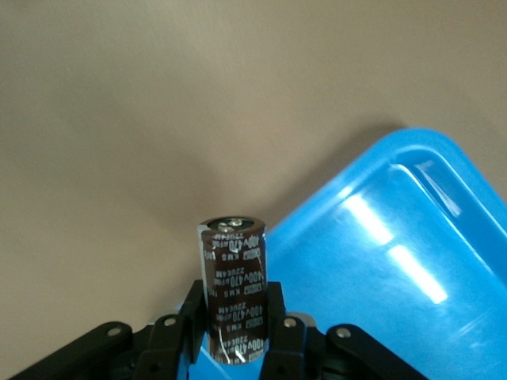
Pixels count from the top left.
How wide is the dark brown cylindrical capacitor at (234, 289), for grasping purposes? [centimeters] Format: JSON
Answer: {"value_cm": 2.6}
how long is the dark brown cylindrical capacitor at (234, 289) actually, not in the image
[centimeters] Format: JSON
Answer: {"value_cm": 6.3}
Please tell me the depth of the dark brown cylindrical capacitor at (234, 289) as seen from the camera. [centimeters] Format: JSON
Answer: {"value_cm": 12.6}
